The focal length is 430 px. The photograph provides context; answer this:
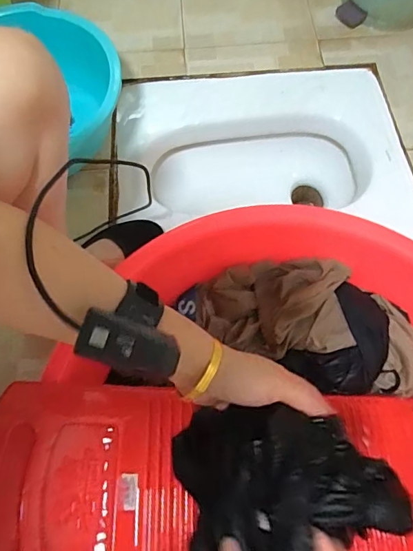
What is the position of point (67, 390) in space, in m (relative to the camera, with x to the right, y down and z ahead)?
(-0.155, 0.120, 0.513)

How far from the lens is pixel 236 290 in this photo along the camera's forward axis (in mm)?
659

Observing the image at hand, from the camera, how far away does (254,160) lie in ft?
3.167

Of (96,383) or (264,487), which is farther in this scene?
(96,383)

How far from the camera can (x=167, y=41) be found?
2.871 ft

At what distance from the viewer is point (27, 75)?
301 millimetres

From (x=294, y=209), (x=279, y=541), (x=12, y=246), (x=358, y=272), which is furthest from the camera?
(x=358, y=272)

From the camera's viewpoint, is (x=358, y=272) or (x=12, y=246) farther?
(x=358, y=272)

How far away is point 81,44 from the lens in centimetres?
73.4

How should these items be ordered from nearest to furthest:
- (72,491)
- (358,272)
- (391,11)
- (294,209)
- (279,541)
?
(279,541), (72,491), (294,209), (358,272), (391,11)

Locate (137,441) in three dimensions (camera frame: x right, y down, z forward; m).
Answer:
(-0.077, 0.170, 0.519)

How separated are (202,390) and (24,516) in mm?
237

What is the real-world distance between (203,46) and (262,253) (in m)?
0.525

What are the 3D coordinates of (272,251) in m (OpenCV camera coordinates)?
(0.094, -0.041, 0.639)

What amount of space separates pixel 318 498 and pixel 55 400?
282 mm

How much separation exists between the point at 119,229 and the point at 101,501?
0.400 m

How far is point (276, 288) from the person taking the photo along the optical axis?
676 millimetres

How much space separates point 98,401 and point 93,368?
0.035 m

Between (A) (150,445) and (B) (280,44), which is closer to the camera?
(A) (150,445)

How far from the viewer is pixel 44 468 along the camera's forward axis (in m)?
0.489

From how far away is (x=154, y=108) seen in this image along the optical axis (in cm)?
85.8

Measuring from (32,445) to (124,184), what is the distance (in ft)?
1.632

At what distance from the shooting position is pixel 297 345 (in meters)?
0.637
